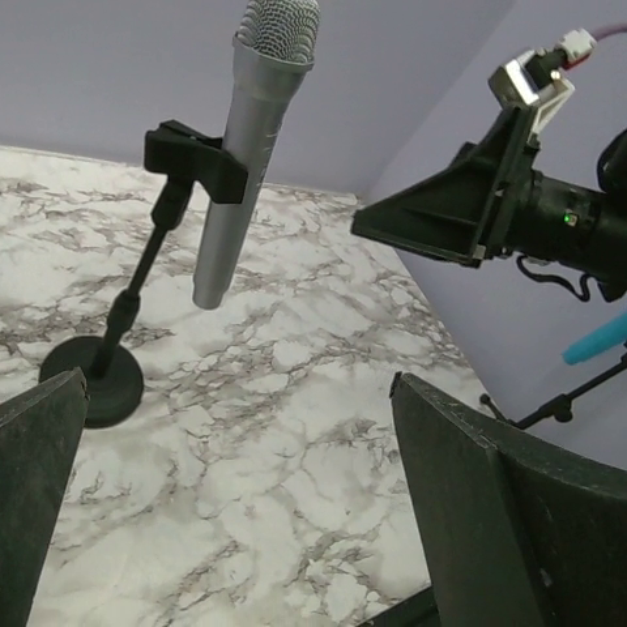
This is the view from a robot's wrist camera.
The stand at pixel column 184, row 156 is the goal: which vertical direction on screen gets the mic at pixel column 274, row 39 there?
down
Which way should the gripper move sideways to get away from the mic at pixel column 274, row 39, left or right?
left
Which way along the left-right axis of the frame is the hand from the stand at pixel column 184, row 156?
right
